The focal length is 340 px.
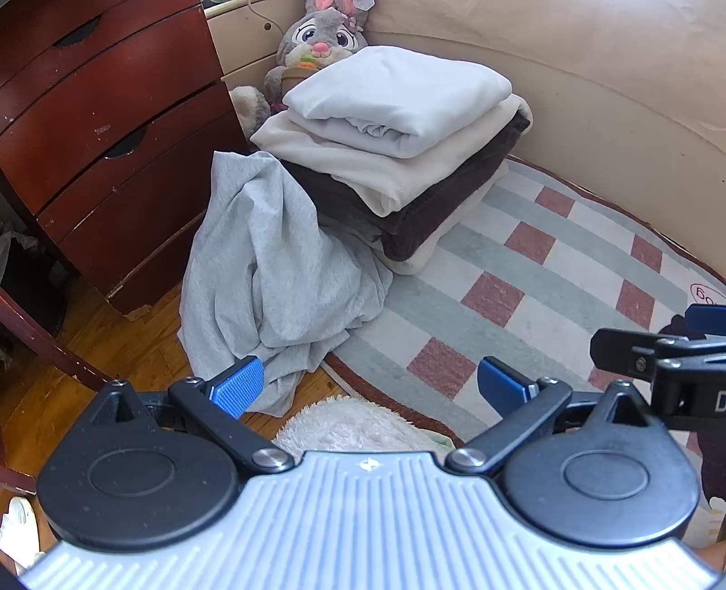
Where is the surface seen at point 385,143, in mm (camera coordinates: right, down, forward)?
(18, -171, 345)

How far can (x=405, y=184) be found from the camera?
0.345 meters

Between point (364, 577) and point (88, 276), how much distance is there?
0.591 m

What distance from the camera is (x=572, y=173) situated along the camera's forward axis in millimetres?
551

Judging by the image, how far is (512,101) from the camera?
39.5 cm

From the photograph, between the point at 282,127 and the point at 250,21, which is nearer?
the point at 282,127

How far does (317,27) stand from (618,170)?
0.732m

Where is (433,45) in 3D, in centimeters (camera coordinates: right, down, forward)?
(14.3, -56.1, 58.4)

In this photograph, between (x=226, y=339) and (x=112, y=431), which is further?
(x=226, y=339)

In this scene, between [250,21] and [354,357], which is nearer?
[354,357]

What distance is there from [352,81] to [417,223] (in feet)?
0.704

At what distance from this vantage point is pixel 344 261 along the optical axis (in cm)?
41.7

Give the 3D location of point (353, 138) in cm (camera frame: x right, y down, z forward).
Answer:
(-1.8, -19.0, 37.1)

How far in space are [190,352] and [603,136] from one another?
756 millimetres

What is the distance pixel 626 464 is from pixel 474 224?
1.737 ft

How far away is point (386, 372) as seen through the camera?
421 mm

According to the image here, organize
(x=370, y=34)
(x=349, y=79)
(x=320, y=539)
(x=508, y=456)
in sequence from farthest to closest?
1. (x=370, y=34)
2. (x=349, y=79)
3. (x=508, y=456)
4. (x=320, y=539)

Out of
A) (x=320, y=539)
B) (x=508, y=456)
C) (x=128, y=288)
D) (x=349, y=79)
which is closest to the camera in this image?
(x=320, y=539)

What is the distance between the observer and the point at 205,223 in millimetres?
401

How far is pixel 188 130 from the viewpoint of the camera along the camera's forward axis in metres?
0.422

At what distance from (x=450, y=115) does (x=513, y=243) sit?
0.872ft

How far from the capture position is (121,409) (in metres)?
0.080

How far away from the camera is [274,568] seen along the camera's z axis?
3.7cm
